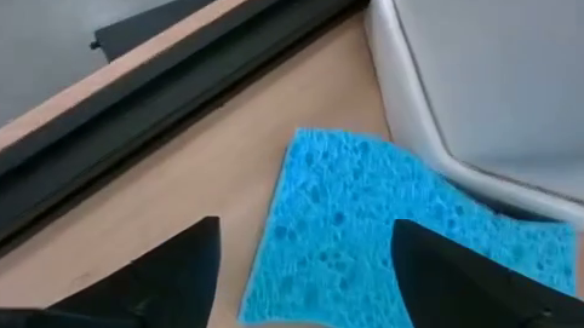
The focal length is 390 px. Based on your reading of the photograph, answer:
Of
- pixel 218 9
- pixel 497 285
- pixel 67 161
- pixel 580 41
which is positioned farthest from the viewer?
pixel 218 9

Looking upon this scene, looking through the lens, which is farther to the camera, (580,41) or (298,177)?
(298,177)

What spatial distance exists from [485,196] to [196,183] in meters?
0.104

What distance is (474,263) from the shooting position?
0.266 feet

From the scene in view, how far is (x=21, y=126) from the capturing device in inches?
4.63

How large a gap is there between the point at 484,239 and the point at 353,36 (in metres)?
0.097

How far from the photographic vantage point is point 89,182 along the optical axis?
0.433 feet

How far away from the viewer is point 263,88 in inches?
6.21

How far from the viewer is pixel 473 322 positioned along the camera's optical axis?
7.3cm

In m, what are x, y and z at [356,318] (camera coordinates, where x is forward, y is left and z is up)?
(0.124, -0.020, -0.049)

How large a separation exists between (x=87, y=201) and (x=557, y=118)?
0.147 metres

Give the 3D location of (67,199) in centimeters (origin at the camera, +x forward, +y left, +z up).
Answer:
(12.9, 7.7, -1.2)

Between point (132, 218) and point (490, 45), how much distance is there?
12.7 cm

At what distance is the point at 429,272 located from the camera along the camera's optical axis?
87mm

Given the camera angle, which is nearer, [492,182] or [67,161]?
[67,161]

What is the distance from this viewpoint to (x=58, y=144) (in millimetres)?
119

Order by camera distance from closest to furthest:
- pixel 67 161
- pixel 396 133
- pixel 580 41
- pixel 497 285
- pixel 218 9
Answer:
pixel 497 285, pixel 580 41, pixel 67 161, pixel 218 9, pixel 396 133

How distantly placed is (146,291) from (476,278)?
0.059 meters

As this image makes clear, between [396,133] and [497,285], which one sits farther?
[396,133]

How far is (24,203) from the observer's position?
0.365ft

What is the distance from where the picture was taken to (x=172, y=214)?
0.451ft

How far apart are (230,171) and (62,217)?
6.0cm

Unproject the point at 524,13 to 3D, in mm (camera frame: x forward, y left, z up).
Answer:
(104, -59, 39)
